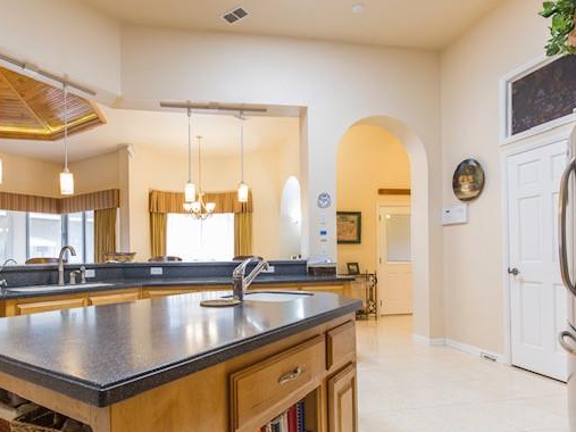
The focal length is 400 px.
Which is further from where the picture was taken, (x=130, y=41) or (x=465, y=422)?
(x=130, y=41)

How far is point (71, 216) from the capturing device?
8.65m

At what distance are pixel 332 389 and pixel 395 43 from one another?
4.13m

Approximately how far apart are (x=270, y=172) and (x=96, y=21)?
467cm

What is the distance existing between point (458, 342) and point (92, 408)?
4.25 metres

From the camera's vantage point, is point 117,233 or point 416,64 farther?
point 117,233

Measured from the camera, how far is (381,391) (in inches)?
117

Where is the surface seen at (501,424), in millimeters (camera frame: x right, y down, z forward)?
(1324, 1291, 2393)

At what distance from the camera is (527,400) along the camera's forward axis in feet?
9.04

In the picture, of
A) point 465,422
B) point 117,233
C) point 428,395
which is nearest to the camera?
point 465,422

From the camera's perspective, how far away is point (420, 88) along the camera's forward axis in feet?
15.1

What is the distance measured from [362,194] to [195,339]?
5.86m

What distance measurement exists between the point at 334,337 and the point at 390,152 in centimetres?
565

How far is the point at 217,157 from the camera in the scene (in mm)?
8668

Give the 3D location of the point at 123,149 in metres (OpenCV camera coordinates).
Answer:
(-3.10, -1.25, 7.56)

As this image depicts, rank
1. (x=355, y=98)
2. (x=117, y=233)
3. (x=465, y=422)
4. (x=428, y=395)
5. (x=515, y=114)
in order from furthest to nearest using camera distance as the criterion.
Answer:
(x=117, y=233) > (x=355, y=98) > (x=515, y=114) > (x=428, y=395) > (x=465, y=422)

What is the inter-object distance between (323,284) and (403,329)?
229cm

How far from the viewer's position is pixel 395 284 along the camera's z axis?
6.61 metres

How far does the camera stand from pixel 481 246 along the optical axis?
13.1 ft

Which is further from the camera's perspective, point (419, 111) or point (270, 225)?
point (270, 225)

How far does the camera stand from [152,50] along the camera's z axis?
13.3 feet

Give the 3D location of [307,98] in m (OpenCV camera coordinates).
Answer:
(0.21, -1.28, 4.31)

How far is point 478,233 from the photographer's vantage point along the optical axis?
402 cm
